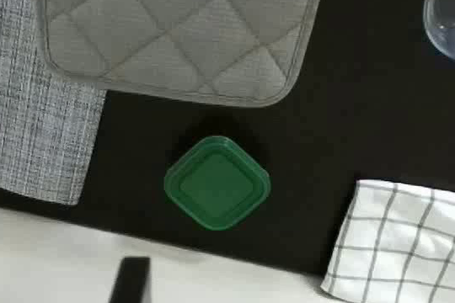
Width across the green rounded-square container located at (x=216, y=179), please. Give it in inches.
3.6 in
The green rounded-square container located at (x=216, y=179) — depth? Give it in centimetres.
62.1 cm
